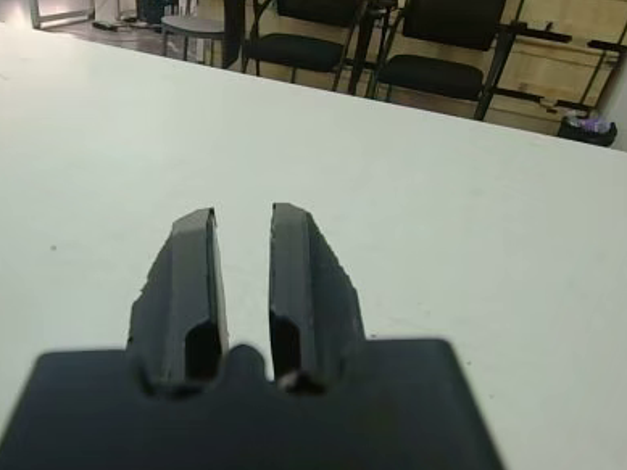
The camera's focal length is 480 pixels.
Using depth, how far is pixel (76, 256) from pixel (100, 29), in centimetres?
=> 424.0 centimetres.
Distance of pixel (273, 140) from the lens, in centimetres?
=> 45.4 centimetres.
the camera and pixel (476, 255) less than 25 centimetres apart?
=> No.
